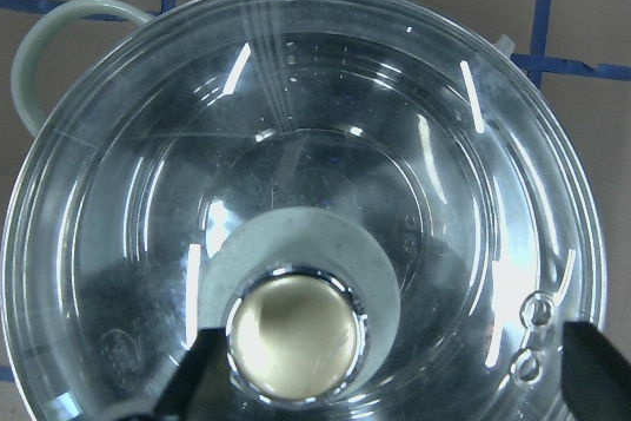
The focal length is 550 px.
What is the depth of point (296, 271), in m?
0.162
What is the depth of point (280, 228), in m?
0.182
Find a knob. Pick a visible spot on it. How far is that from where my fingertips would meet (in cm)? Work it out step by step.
Where the fingertips would meet: pixel (391, 335), depth ≈ 16.0 cm
Knob: pixel (296, 331), depth ≈ 16.1 cm
Ahead = object depth - fingertip depth = 16.1 - 16.0 = 0.1 cm
Right of the fingertips ≈ -2.8 cm
Down from the fingertips ≈ -0.1 cm
Straight-line distance = √(ahead² + right² + down²) = √(0.1² + (-2.8)² + (-0.1)²) = 2.8 cm
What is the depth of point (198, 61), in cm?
23.1
